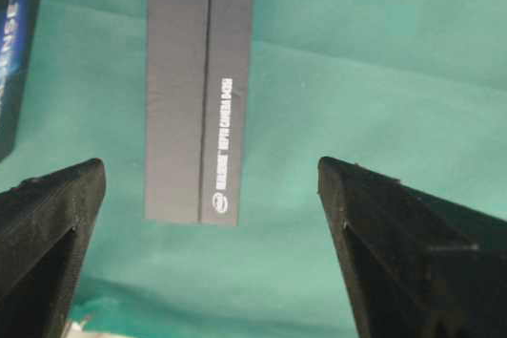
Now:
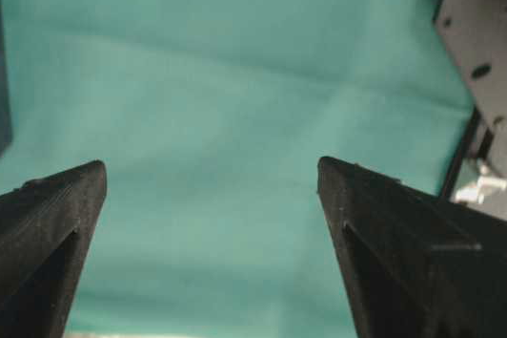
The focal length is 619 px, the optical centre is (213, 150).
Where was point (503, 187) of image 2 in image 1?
out of view
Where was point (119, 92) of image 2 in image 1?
[363, 114]
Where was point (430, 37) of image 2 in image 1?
out of view
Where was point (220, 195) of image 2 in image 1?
hidden
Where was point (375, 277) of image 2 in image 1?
on the gripper
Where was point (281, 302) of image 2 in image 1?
out of view
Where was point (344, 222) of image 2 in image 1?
on the gripper
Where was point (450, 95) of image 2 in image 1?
out of view
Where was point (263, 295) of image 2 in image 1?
hidden
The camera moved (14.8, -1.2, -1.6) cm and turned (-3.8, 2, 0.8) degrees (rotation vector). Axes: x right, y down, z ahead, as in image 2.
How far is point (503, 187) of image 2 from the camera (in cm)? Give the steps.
In image 1: out of view, so can't triangulate
Depth ≈ 41.6 cm
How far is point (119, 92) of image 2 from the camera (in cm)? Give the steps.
In image 1: (363, 114)
Lens distortion: small
Without the rotation = (363, 114) rotated by (3.8, -2, -0.8) degrees = (340, 71)
Parallax in x = 340 - 119 = 221 px
Pixels from centre = 340 - 213 = 127 px
Depth = (focal length × move right - pixels from centre × move ahead) / parallax = (619 × 14.8 - 127 × (-1.6)) / 221 = (9161.2 - (-203.2)) / 221 = 9364.4 / 221 = 42.4 cm
